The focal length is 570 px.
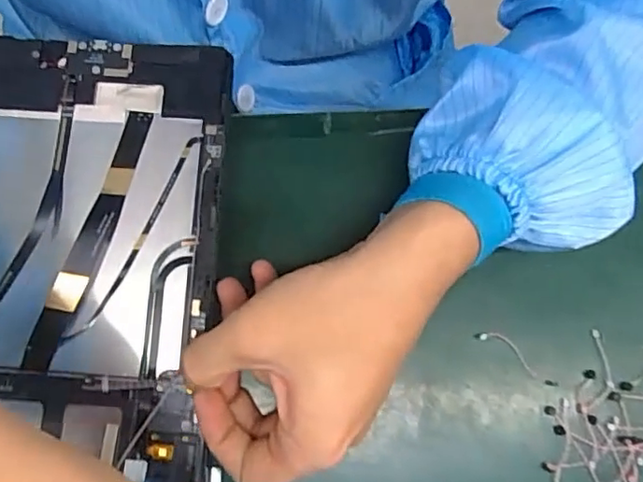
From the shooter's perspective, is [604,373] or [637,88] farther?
[604,373]

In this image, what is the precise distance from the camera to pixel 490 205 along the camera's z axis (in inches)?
9.99

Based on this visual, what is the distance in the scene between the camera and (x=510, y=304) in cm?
32.6

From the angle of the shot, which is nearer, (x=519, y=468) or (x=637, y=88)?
(x=637, y=88)

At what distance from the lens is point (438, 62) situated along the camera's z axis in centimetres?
49.0

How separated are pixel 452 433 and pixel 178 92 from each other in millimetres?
230

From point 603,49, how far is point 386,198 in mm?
126

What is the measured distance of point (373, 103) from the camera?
0.476m

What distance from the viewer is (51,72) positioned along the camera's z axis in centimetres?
30.2

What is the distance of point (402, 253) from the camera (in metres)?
0.239

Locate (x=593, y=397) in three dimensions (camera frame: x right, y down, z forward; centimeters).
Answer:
(13.8, 7.8, 32.3)

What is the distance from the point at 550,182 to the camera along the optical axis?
0.257 metres

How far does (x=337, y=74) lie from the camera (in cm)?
46.1

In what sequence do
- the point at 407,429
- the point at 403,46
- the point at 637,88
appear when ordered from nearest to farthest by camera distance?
the point at 637,88 < the point at 407,429 < the point at 403,46

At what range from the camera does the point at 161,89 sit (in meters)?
0.305

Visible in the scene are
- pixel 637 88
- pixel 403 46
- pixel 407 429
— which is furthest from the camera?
pixel 403 46

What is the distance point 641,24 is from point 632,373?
177mm

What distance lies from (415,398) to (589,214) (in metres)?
0.126

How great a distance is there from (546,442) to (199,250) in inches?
7.87

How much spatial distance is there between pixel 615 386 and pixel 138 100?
295 millimetres

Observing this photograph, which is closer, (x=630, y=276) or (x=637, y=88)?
(x=637, y=88)

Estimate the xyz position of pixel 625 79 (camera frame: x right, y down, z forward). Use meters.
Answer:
(0.141, -0.077, 0.278)

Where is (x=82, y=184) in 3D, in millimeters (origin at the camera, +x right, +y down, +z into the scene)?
(-128, -31, 295)
